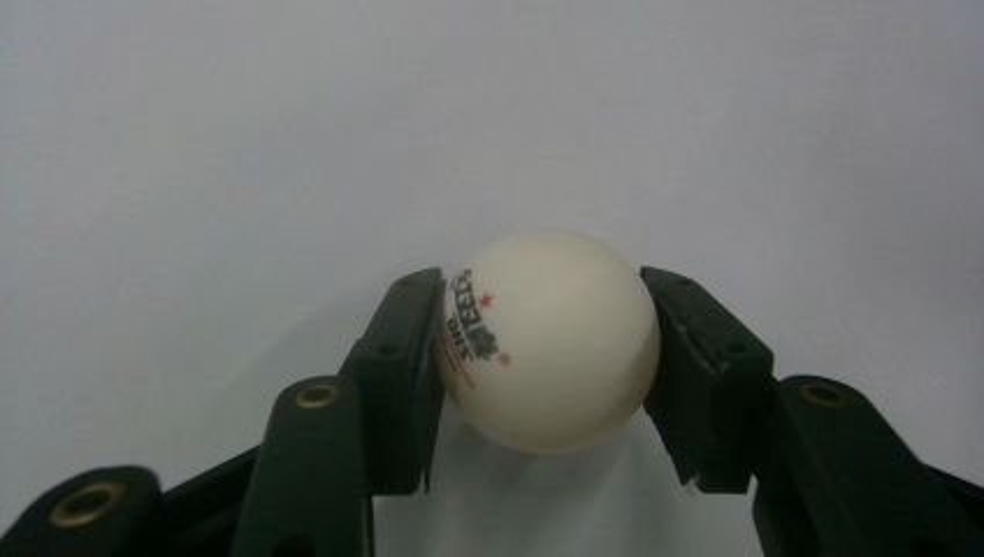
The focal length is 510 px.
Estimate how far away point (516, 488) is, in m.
0.107
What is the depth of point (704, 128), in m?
0.171
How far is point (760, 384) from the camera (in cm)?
6.8
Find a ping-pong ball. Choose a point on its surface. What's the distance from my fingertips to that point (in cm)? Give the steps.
Where the fingertips would meet: at (535, 312), depth ≈ 11.4 cm
Ping-pong ball: at (548, 340), depth ≈ 6.4 cm
Forward = object depth - fingertip depth = 6.4 - 11.4 = -5.0 cm
Right of the fingertips ≈ -0.2 cm
Down from the fingertips ≈ 0.0 cm
Distance = √(forward² + right² + down²) = √((-5.0)² + (-0.2)² + 0.0²) = 5.0 cm
